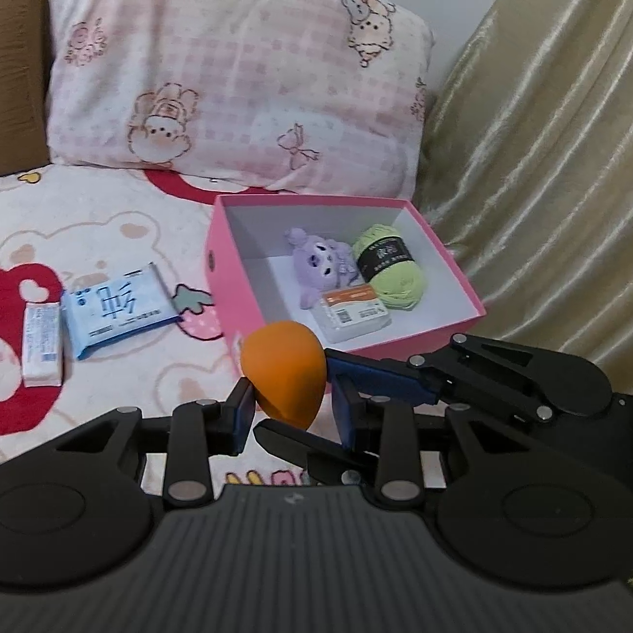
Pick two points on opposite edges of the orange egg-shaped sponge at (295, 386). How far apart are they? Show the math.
Real span ≈ 4.7 cm
Edges: (265, 325), (312, 421)
Span in pixels = √((312 - 265)² + (421 - 325)²) = 107 px
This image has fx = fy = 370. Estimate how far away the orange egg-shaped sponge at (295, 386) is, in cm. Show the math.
Distance = focal length · real span / span in pixels = 370 · 4.7 / 107 = 16.3 cm
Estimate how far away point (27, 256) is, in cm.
35.8
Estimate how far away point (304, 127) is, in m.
0.519
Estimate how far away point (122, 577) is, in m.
0.037
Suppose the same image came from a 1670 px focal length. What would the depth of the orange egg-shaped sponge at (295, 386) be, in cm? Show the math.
Distance = focal length · real span / span in pixels = 1670 · 4.7 / 107 = 73.4 cm
